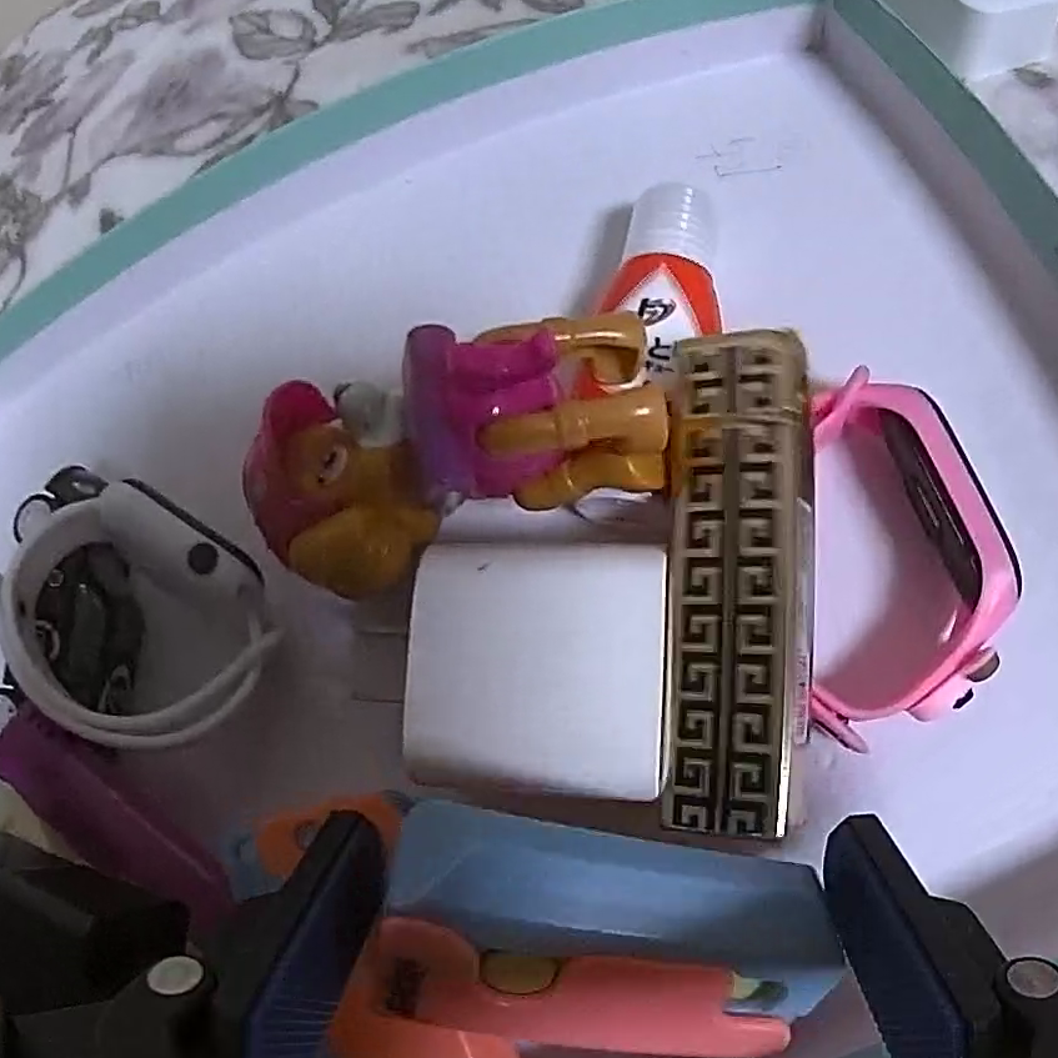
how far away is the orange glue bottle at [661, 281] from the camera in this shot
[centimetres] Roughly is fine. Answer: 14 centimetres
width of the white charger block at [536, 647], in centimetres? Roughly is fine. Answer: 4 centimetres
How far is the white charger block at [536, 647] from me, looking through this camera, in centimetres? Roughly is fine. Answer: 12 centimetres
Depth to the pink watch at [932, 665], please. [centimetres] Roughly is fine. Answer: 13 centimetres
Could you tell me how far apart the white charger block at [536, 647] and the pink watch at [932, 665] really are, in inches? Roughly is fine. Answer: 3 inches
